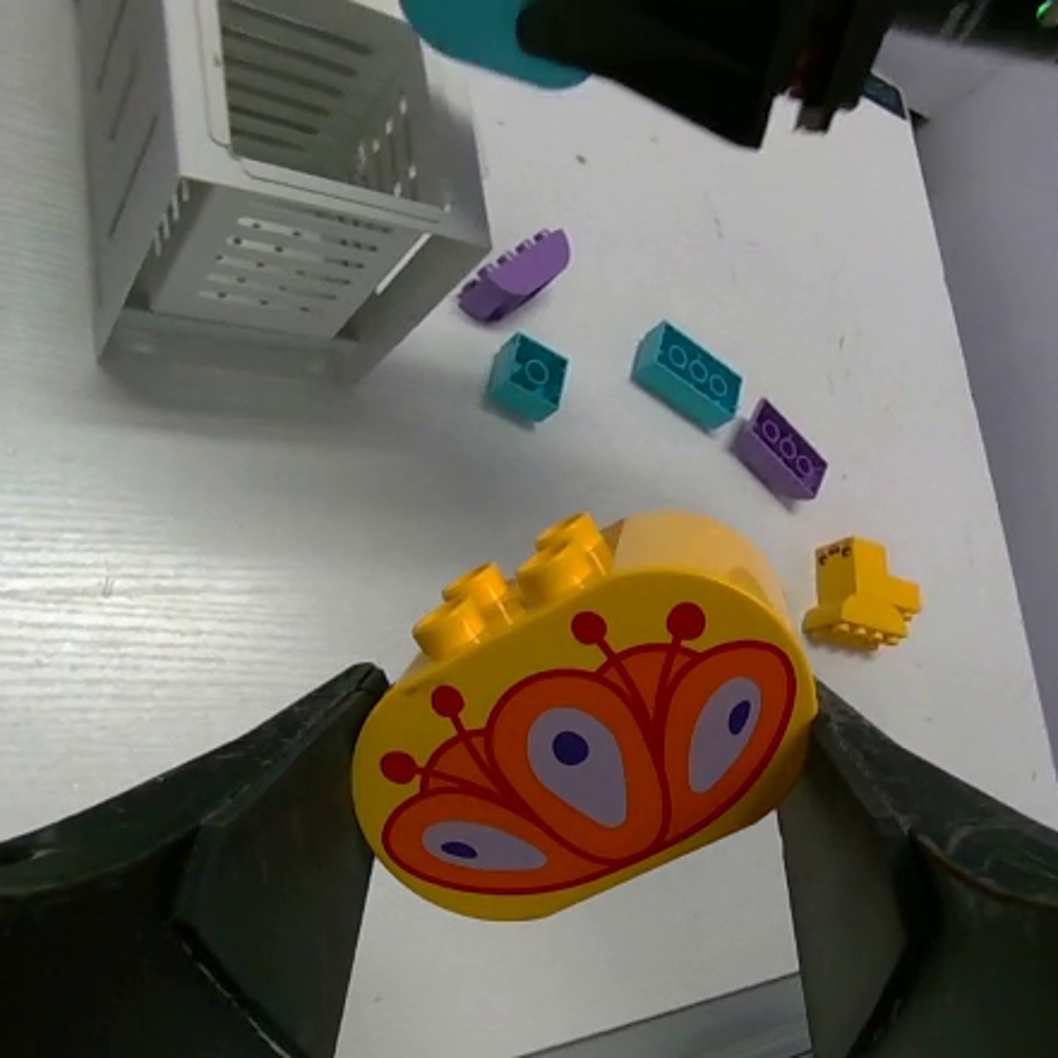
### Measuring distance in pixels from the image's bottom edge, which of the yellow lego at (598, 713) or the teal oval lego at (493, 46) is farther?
The teal oval lego.

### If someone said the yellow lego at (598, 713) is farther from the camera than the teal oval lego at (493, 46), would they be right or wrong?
Wrong.

